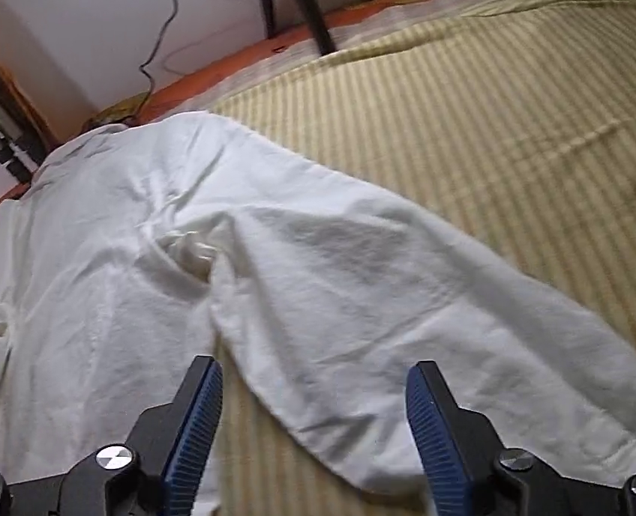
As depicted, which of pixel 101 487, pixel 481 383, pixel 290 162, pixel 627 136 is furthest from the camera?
pixel 290 162

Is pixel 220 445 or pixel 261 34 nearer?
pixel 220 445

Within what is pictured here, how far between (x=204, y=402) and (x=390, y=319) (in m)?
0.119

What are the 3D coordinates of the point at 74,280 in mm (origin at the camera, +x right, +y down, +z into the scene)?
(-199, 19, 342)

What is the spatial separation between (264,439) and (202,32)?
446 millimetres

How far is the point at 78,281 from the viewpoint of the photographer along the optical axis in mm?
339

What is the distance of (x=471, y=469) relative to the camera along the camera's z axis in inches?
2.95

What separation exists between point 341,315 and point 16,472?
0.860 feet

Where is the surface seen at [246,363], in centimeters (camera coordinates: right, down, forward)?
(-3.5, 5.2, 22.0)

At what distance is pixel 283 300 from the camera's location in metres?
0.222

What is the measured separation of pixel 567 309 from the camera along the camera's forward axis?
0.164m

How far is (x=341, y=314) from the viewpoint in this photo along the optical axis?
0.212 meters

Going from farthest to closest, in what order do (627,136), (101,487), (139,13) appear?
1. (139,13)
2. (627,136)
3. (101,487)

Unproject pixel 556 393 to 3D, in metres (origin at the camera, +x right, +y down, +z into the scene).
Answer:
(0.091, 0.052, 0.154)

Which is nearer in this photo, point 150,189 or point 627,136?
point 627,136

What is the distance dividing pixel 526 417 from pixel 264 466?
0.379 ft

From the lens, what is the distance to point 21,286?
0.368 meters

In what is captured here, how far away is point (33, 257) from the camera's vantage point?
38.4cm

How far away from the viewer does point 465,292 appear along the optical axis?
0.645ft

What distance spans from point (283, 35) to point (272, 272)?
1.113 ft

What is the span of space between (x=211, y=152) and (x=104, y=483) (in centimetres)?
30.9

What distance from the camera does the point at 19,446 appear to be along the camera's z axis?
0.264m

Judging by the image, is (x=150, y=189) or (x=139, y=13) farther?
(x=139, y=13)
